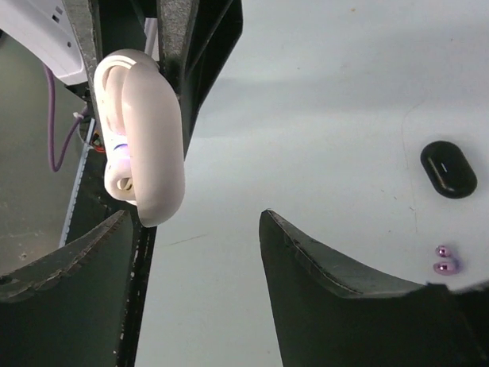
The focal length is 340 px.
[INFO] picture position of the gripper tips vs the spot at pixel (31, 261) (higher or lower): higher
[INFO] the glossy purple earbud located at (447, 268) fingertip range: 13.0in
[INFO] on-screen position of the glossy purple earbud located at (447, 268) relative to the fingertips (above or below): below
